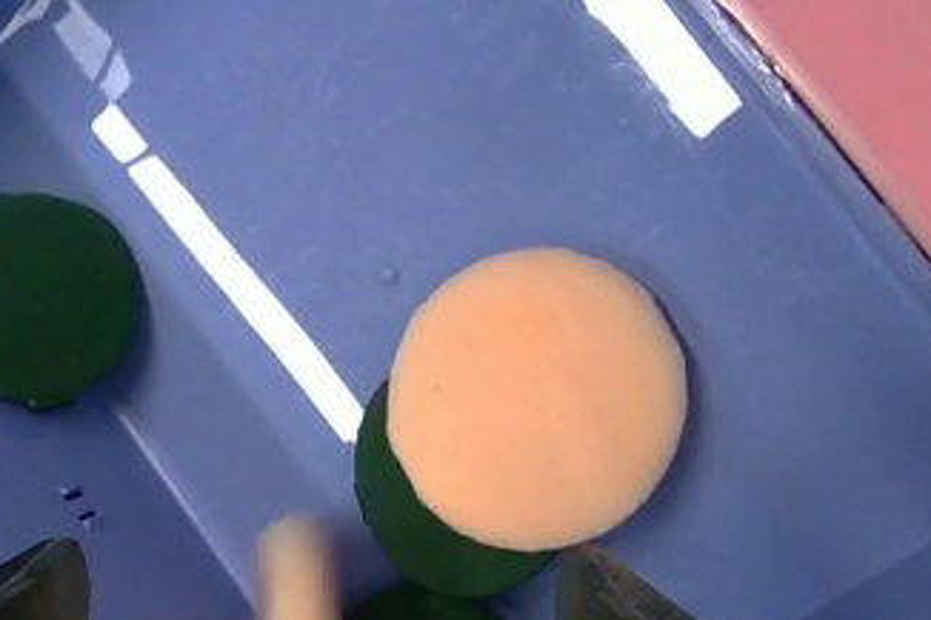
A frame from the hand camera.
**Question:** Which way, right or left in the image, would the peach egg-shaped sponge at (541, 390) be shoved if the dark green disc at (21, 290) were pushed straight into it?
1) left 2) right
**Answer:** 2

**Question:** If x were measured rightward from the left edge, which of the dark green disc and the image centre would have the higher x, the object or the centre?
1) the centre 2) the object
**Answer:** 1

